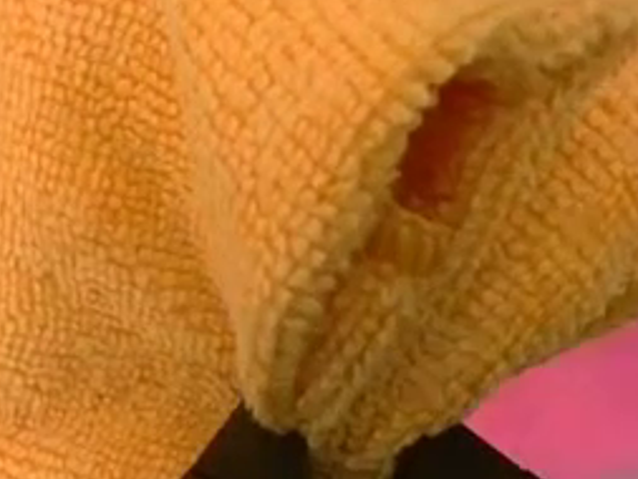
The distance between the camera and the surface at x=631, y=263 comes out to 8.3 centimeters.
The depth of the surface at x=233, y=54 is 8.5 centimeters.
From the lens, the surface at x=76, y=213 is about 10.7 centimeters away.
